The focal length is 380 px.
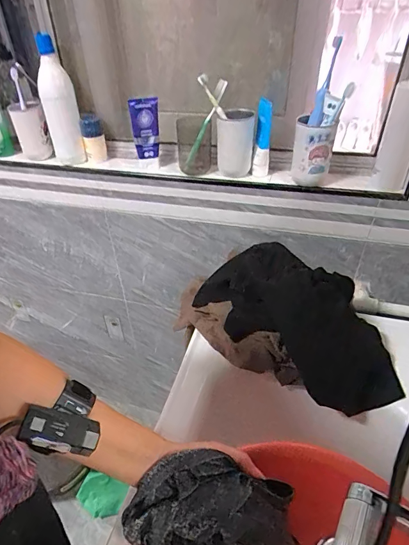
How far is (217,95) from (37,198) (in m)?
0.53

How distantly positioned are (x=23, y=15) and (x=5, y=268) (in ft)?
2.31

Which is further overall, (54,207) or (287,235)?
(54,207)

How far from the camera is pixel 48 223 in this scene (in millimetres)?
1068

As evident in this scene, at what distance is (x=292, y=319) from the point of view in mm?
572

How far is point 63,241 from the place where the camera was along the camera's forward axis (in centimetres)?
108.9

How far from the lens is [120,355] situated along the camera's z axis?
135.3 centimetres

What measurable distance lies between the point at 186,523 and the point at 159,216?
72.7cm

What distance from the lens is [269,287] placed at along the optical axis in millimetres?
594

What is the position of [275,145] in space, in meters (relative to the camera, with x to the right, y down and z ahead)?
(0.165, -0.294, 0.934)

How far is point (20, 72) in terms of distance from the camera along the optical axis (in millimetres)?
989

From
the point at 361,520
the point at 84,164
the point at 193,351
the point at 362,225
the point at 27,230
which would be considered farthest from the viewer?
the point at 27,230

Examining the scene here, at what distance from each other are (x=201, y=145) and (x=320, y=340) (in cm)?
56.0

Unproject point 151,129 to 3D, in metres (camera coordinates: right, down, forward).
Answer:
(-0.118, -0.312, 0.876)

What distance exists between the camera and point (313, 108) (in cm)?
83.9

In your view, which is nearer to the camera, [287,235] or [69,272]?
[287,235]

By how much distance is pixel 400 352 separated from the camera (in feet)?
2.43

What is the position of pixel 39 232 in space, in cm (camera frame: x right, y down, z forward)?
(-47.4, -11.1, 109.5)

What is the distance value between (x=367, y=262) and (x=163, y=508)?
72.1 centimetres

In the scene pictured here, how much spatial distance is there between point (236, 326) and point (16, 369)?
0.35 meters

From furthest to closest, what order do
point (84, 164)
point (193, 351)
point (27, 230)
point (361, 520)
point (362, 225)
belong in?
point (27, 230) → point (84, 164) → point (362, 225) → point (193, 351) → point (361, 520)

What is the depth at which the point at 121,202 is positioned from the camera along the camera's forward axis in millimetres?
966

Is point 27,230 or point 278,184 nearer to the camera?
point 278,184
